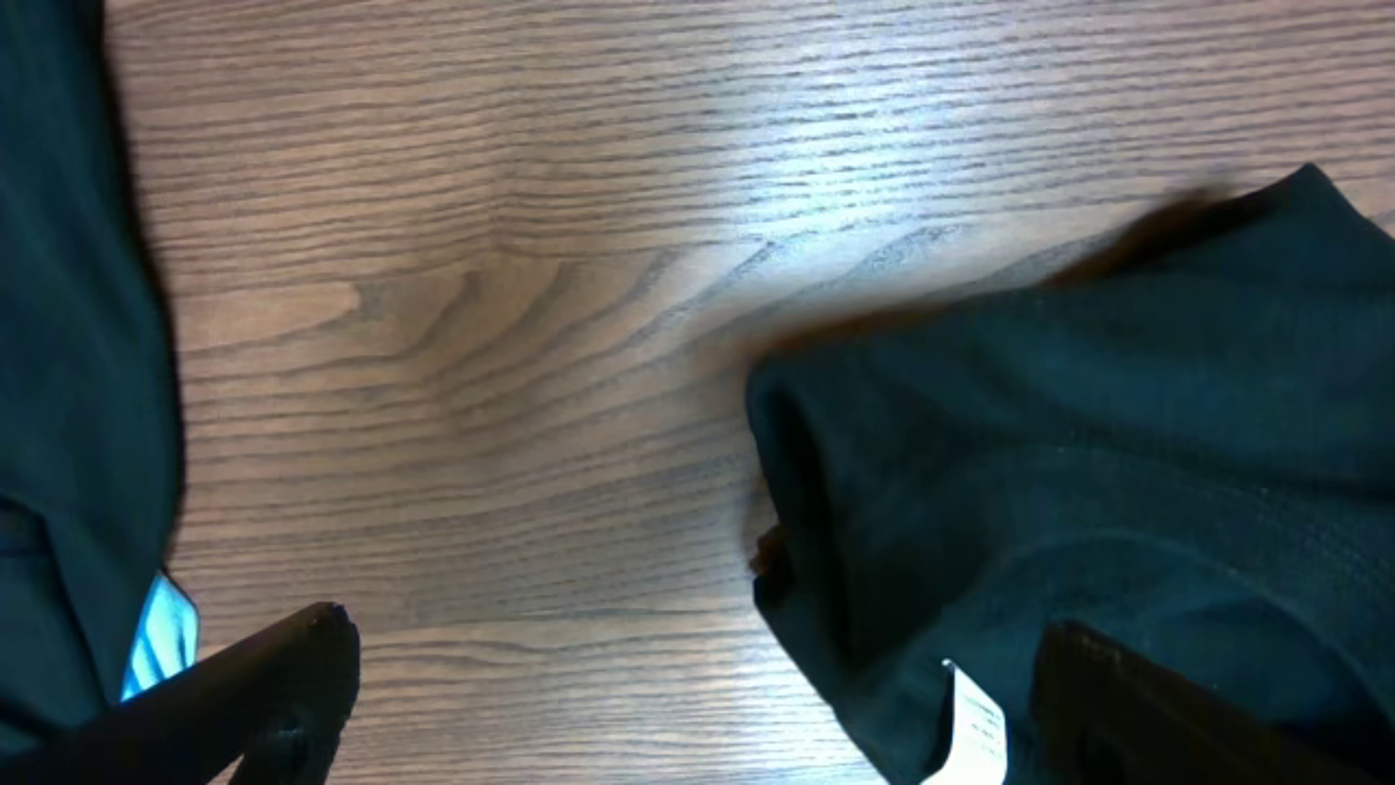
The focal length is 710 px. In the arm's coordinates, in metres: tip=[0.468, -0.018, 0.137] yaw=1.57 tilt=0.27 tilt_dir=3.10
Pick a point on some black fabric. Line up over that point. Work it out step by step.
Black fabric: at (90, 406)
Spot straight below the gripper: (692, 415)
Gap right in the picture ≈ -0.186 m
Gap up in the picture ≈ 0.004 m
Picture right, in the arm's axes = (cos(yaw), sin(yaw)) = (cos(1.57), sin(1.57)) = (0.001, 1.000)
Picture up, in the arm's axes = (-sin(yaw), cos(yaw)) = (-1.000, 0.001)
Move = gap right · picture right + gap up · picture up = -0.186 · (0.001, 1.000) + 0.004 · (-1.000, 0.001) = (-0.004, -0.186) m
Target = tip + move = (0.468, -0.018) + (-0.004, -0.186) = (0.464, -0.204) m
Distance to move = √((-0.004)² + (-0.186)²) = 0.186 m
Already lined up (within 0.02 m)? 0.186 ≥ 0.02, so no
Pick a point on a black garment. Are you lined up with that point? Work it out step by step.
Black garment: at (1093, 454)
Spot straight below the gripper: (692, 415)
Gap right in the picture ≈ 0.133 m
Gap up in the picture ≈ -0.010 m
Picture right, in the arm's axes = (cos(yaw), sin(yaw)) = (cos(1.57), sin(1.57)) = (0.001, 1.000)
Picture up, in the arm's axes = (-sin(yaw), cos(yaw)) = (-1.000, 0.001)
Move = gap right · picture right + gap up · picture up = 0.133 · (0.001, 1.000) + (-0.010) · (-1.000, 0.001) = (0.010, 0.133) m
Target = tip + move = (0.468, -0.018) + (0.010, 0.133) = (0.478, 0.115) m
Distance to move = √(0.010² + 0.133²) = 0.133 m
Lined up (within 0.02 m)? 0.133 ≥ 0.02, so no
